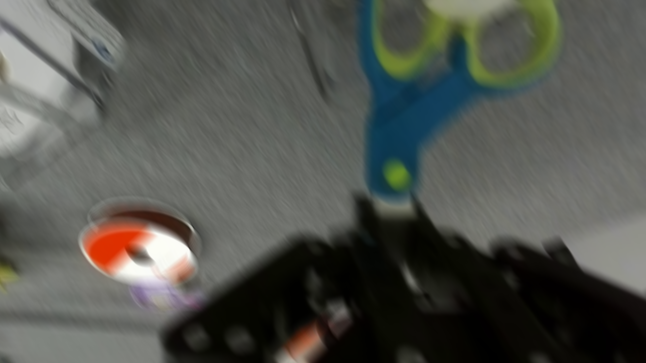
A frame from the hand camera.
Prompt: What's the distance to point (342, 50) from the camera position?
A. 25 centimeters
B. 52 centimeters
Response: A

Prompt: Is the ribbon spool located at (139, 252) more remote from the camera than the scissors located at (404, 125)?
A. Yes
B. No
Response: A

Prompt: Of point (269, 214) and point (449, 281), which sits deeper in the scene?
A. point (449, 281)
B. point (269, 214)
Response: B

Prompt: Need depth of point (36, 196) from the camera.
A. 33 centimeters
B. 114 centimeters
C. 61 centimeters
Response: A

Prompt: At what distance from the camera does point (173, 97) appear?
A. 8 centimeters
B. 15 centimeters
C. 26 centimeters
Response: C

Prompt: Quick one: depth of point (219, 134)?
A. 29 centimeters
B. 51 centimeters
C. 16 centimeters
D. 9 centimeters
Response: A

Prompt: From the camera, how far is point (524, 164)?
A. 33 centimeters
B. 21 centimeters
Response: A

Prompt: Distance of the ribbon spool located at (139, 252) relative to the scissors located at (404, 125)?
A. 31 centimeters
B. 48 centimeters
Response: A

